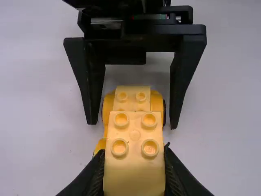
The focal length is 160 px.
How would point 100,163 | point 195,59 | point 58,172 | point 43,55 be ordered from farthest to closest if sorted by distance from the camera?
point 43,55 > point 58,172 > point 195,59 > point 100,163

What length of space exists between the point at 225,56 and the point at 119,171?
21.4 cm

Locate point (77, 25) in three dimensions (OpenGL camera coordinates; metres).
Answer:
(-0.100, 0.129, -0.278)

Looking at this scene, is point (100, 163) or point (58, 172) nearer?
point (100, 163)

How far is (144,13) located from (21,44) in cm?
23.2

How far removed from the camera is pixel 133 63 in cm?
18.0

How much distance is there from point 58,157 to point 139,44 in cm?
13.3

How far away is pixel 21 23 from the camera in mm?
293

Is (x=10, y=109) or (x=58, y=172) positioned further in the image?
(x=10, y=109)

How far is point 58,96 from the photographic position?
0.641 ft

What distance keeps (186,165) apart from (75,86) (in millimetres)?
155

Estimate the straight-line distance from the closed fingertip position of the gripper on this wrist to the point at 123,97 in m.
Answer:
0.054

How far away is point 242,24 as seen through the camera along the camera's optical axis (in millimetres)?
257

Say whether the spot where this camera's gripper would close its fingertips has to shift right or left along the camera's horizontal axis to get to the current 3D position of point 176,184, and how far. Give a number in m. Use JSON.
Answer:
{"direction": "right", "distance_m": 0.017}

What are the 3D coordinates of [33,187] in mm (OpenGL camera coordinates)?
(-90, -79, -141)

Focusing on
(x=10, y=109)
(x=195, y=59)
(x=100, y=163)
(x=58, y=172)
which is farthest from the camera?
(x=10, y=109)

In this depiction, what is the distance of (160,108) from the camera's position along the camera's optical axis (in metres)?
0.138

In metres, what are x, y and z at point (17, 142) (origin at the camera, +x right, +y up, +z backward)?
(-0.123, -0.045, -0.166)

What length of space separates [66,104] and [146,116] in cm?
12.8

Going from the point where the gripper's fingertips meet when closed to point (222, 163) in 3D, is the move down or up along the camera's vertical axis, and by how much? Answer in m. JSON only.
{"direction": "down", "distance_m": 0.024}

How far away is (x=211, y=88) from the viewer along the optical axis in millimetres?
190

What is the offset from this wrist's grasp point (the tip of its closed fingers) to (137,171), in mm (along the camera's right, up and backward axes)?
(1, -2, 14)

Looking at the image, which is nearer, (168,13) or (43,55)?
(168,13)

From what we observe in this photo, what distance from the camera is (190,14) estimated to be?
129 millimetres

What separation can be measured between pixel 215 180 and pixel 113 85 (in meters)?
0.145

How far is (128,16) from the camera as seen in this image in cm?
12.9

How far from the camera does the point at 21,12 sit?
31.4 centimetres
